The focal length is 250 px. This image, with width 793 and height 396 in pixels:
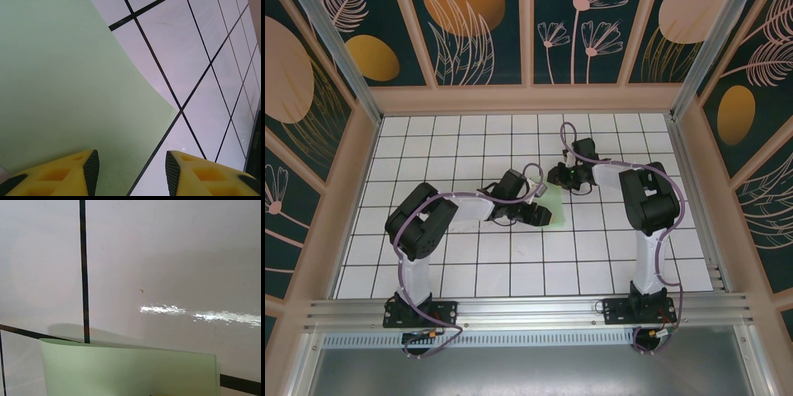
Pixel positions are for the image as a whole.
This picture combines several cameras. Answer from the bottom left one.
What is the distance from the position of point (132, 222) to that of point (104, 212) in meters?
0.02

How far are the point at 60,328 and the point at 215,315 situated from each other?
0.08 metres

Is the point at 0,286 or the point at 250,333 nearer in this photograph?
the point at 250,333

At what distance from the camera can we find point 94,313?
0.11 meters

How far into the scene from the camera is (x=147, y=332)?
9.2cm

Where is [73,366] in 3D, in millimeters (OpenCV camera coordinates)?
(-29, 35, 123)

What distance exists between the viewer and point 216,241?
0.07 m

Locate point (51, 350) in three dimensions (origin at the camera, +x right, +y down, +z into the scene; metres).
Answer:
(-0.044, 0.030, 0.135)

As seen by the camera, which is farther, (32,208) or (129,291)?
(32,208)

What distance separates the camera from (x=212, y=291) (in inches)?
2.98

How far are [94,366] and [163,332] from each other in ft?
0.14

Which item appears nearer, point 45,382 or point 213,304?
point 213,304

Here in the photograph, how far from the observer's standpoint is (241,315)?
7.1 cm

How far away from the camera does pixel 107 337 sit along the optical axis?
10.6 cm

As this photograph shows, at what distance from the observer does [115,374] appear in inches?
4.10

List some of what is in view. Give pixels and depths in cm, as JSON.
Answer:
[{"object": "sheet", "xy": [126, 375], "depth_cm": 10.0}]

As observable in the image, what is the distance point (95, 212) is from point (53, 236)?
0.03 m

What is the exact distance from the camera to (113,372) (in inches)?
4.11
